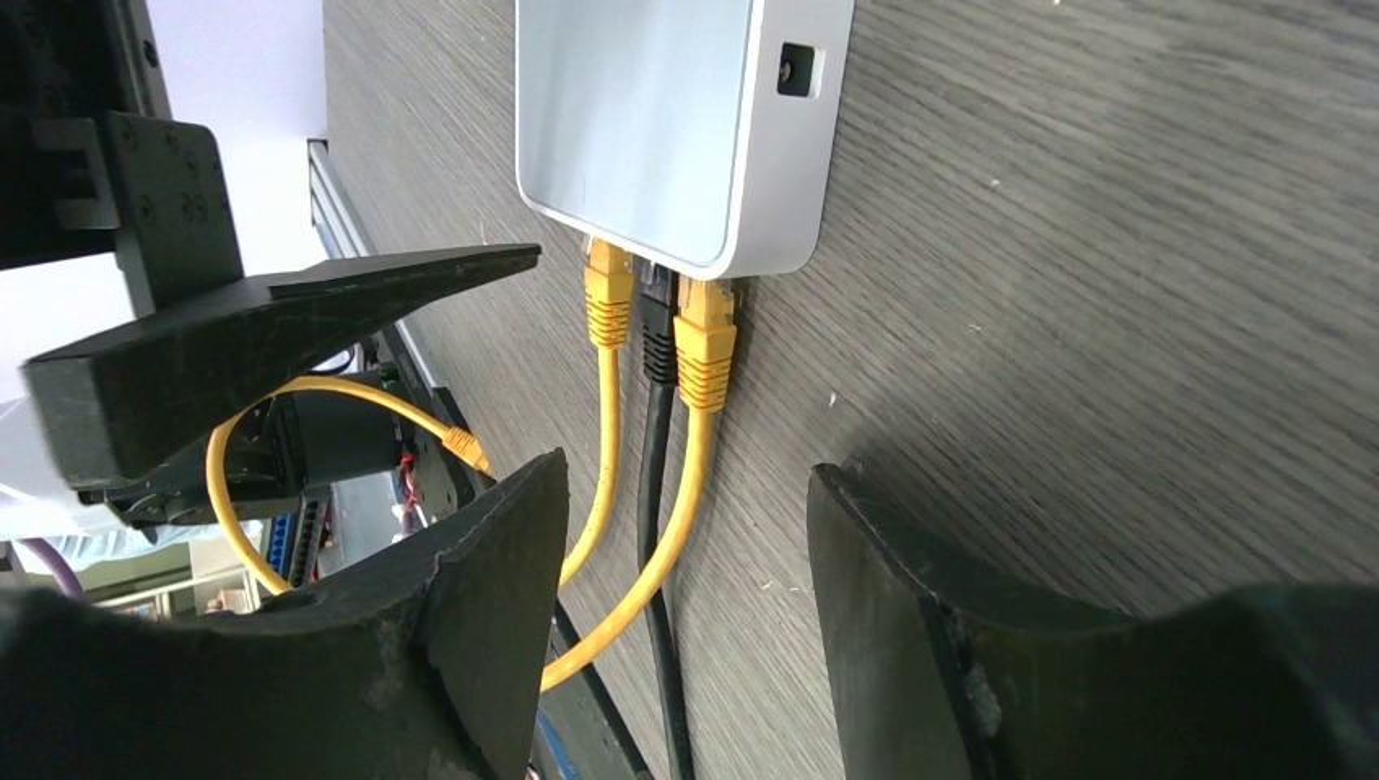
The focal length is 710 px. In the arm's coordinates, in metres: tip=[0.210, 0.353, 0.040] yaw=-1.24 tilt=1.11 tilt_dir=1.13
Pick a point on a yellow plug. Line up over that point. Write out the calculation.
Yellow plug: pixel (706, 332)
Spot straight below the gripper: (776, 451)
Error right in the image ≈ -0.010 m
Error up in the image ≈ 0.028 m
Image right, in the arm's axes = (cos(yaw), sin(yaw)) = (cos(-1.24), sin(-1.24)) = (0.325, -0.946)
Image up, in the arm's axes = (-sin(yaw), cos(yaw)) = (0.946, 0.325)
Move = error right × image right + error up × image up = -0.010 × (0.325, -0.946) + 0.028 × (0.946, 0.325) = (0.023, 0.019) m
Goal = tip + move = (0.210, 0.353) + (0.023, 0.019) = (0.233, 0.372) m
Distance to move = √(0.023² + 0.019²) = 0.030 m
Lined up before moving (within 0.02 m)? 0.030 ≥ 0.02, so no
